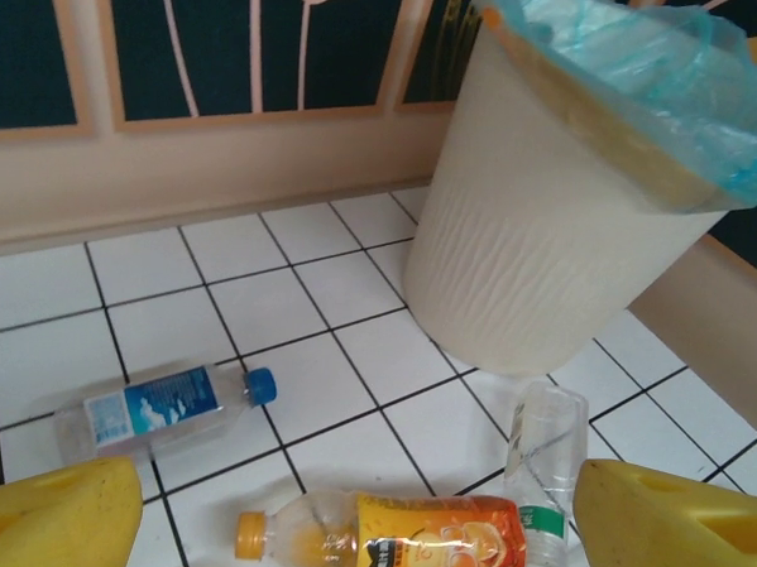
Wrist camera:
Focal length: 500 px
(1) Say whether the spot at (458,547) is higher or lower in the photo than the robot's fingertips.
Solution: In the photo, the spot at (458,547) appears lower than the robot's fingertips.
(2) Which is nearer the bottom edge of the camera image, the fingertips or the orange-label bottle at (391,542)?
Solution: The orange-label bottle at (391,542) is closer to the bottom edge than the fingertips.
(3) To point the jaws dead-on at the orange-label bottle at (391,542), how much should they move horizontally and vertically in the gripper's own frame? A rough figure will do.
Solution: The sideways and vertical offset from the gripper's axis to the orange-label bottle at (391,542) is 25 mm right and 220 mm down.
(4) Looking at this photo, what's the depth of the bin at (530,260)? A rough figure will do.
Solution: That's 402 mm.
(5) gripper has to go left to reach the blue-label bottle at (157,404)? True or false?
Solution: true
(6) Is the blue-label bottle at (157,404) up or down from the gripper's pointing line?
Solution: In the gripper's frame, pointing straight at the blue-label bottle at (157,404) requires the gripper to move down.
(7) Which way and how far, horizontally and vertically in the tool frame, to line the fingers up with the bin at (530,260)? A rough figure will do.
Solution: To line the gripper up with the bin at (530,260) in its own frame, it should move 142 mm right and 77 mm down.
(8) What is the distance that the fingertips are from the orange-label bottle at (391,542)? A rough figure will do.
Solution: 272 mm, roughly.
